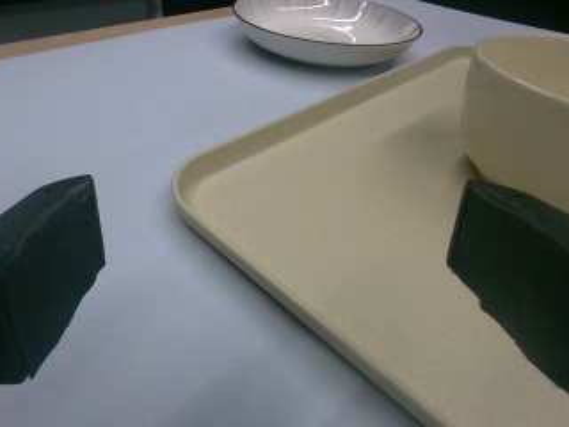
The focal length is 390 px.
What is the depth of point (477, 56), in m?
0.19
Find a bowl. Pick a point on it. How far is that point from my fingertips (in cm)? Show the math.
Where the fingertips would meet: at (266, 196), depth ~ 10.8 cm
Bowl: at (344, 32), depth ~ 42.3 cm
Ahead = object depth - fingertip depth = 42.3 - 10.8 = 31.5 cm
Right of the fingertips ~ 10.0 cm
Down from the fingertips ~ -19.4 cm
Distance = sqrt(ahead**2 + right**2 + down**2) = sqrt(31.5**2 + 10.0**2 + (-19.4)**2) = 38.3 cm
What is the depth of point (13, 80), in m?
0.29
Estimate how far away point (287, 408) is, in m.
0.12
